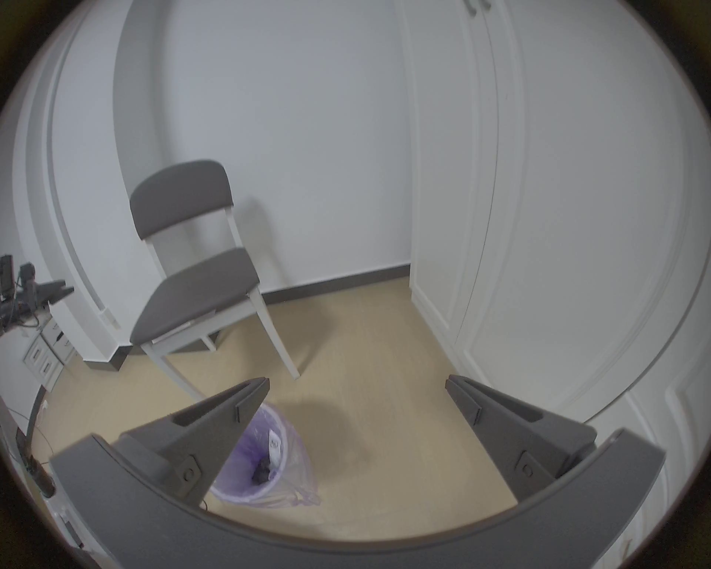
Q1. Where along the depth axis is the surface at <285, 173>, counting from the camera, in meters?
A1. about 0.736 meters

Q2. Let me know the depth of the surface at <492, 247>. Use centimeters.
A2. about 37.1 centimeters

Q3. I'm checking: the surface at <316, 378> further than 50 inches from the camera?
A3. no

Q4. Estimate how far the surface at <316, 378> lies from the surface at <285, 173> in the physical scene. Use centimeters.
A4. about 84.7 centimeters

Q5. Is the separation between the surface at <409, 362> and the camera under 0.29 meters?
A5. no

